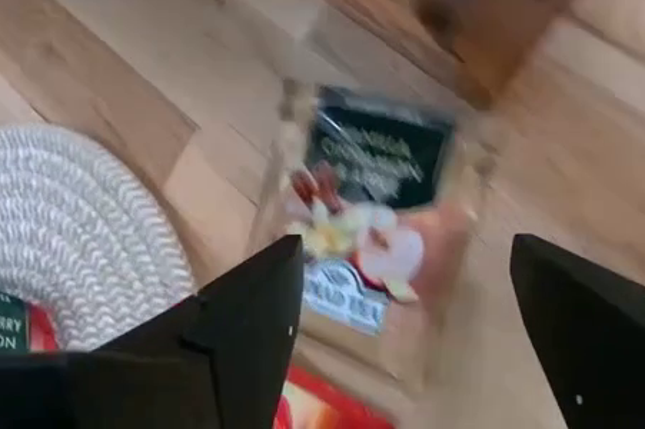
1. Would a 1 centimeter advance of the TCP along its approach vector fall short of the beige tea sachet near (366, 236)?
Yes.
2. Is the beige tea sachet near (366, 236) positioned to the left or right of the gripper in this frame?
Left.
